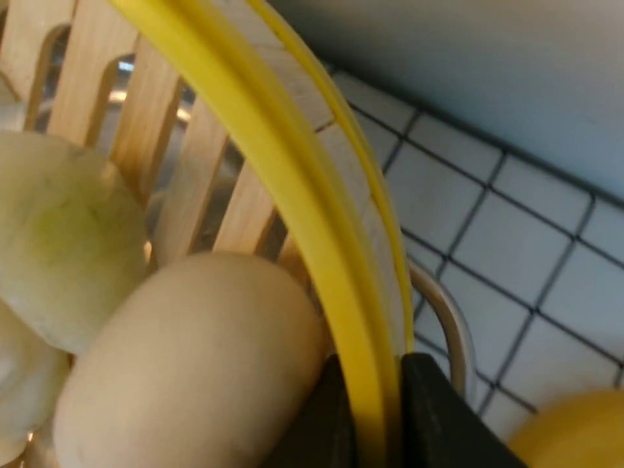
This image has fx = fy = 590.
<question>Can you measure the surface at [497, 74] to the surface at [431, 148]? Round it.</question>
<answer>It's about 5 centimeters.</answer>
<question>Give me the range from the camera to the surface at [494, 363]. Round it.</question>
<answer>About 27 centimeters.</answer>
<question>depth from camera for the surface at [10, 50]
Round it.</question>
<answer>Its depth is about 13 centimeters.</answer>
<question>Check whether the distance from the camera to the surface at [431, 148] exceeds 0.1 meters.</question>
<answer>Yes</answer>
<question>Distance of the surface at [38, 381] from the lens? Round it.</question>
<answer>I'd say 13 centimeters.</answer>
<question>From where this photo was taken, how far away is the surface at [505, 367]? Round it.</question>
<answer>Looks like 27 centimeters.</answer>
